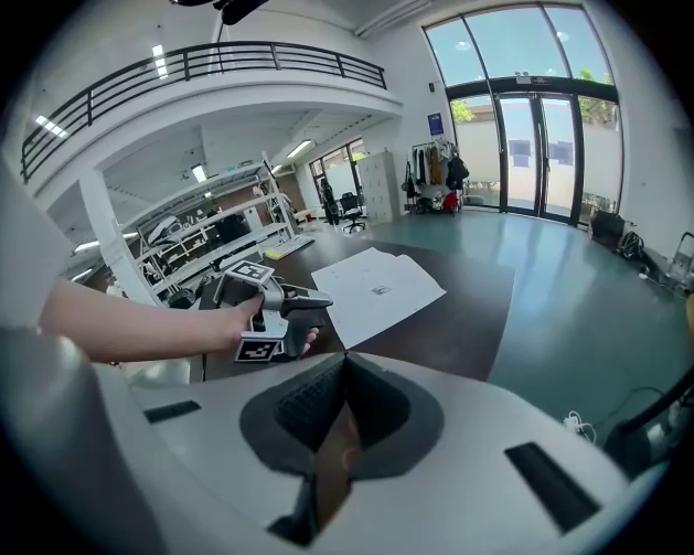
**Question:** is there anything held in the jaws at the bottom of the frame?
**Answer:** Nothing that I can see.

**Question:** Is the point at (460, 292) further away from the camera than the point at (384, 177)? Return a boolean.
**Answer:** False

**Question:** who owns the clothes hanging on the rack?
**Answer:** Can't tell from the photo.

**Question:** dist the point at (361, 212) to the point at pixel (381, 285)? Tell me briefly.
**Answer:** Roughly 4.30 m.

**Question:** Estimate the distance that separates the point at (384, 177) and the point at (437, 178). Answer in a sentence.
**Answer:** I'd say 1.25 m.

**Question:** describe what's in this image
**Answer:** A fisheye view of a bright, high-ceilinged workspace with a dark table holding white paper, a hand gripping a device with black-and-white markers, a clothes rack, and tall glass doors at the back.

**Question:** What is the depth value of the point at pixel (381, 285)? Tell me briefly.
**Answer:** 0.41 m from the camera.

